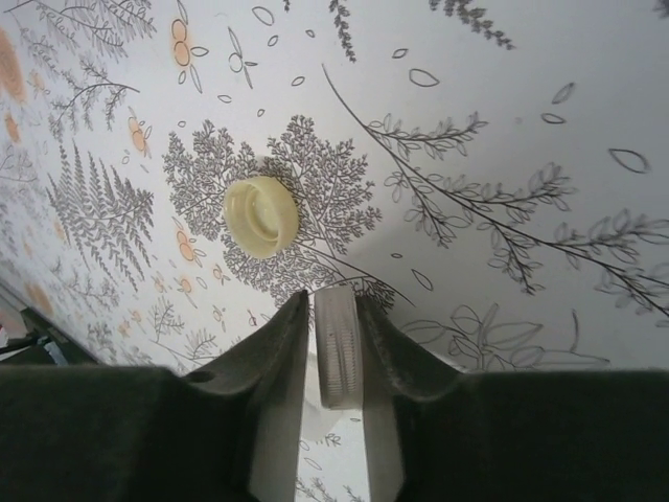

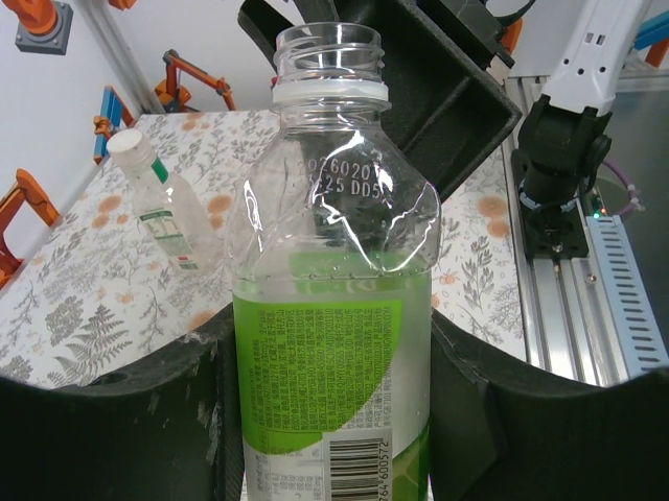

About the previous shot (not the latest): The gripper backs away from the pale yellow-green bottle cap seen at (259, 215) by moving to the right.
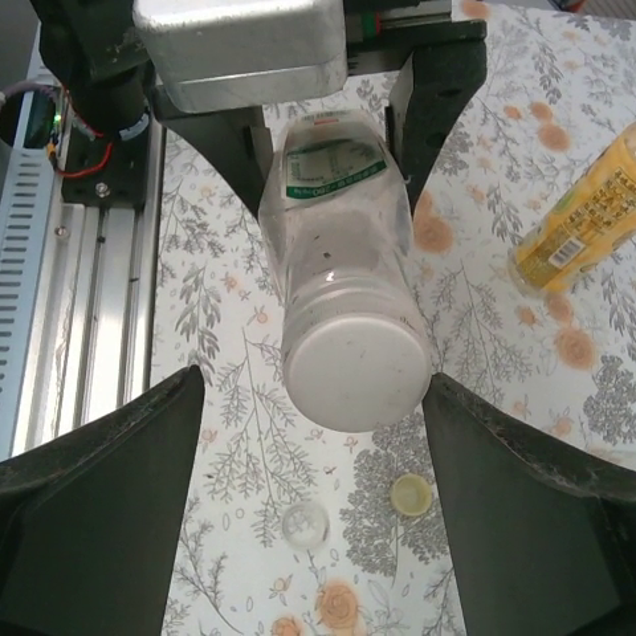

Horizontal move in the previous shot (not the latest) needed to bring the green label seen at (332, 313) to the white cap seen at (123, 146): left.
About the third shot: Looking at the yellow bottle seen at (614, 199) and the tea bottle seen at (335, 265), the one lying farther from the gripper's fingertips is the yellow bottle.
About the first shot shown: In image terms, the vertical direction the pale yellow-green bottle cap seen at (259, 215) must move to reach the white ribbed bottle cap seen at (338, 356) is down.
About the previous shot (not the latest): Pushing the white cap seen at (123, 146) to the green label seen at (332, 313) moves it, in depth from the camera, closer
